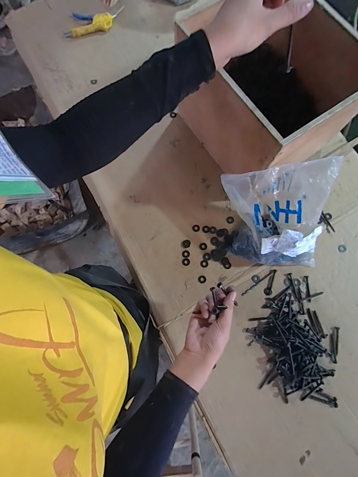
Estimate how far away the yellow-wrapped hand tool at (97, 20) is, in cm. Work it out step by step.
Edges: (64, 34), (124, 6)
Real size across the line of sight: about 20.4 cm
Size in pixels = sqrt((124 - 64)^2 + (34 - 6)^2) = 66 px
Focal length: about 240 px
Depth = focal length * real size / size in pixels = 240 * 20.4 / 66 = 74.2 cm
